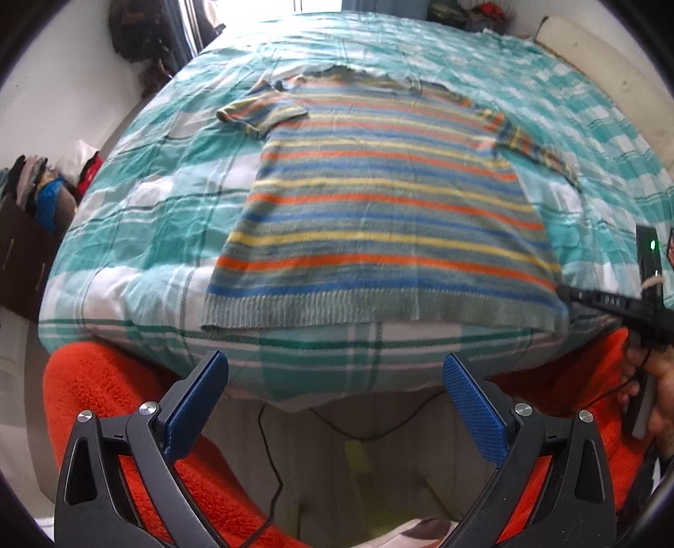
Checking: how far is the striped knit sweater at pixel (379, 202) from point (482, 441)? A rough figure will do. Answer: about 22 centimetres
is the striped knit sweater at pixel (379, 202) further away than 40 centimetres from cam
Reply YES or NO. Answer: NO
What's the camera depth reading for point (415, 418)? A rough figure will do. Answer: about 57 centimetres
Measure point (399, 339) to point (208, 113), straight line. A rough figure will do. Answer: about 46 centimetres
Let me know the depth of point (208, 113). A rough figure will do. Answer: about 35 centimetres
